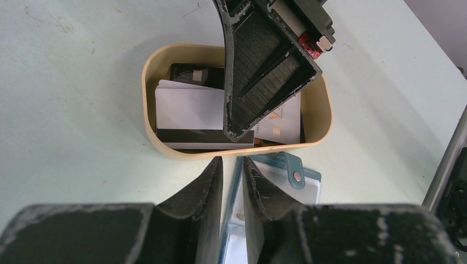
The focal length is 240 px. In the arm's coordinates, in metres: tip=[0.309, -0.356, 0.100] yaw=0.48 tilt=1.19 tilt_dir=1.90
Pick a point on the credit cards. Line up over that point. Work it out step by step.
Credit cards: at (188, 107)
Going straight down, the gripper lands at: (200, 175)
Gap right in the picture ≈ -0.021 m
Gap up in the picture ≈ 0.054 m
Picture right, in the arm's axes = (cos(yaw), sin(yaw)) = (cos(0.48), sin(0.48)) = (0.887, 0.462)
Picture up, in the arm's axes = (-sin(yaw), cos(yaw)) = (-0.462, 0.887)
Move = gap right × picture right + gap up × picture up = -0.021 × (0.887, 0.462) + 0.054 × (-0.462, 0.887) = (-0.044, 0.038) m
Target = tip + move = (0.309, -0.356) + (-0.044, 0.038) = (0.265, -0.318) m
Length of the move = √((-0.044)² + 0.038²) = 0.058 m
Lined up before moving (within 0.02 m)? 0.058 ≥ 0.02, so no
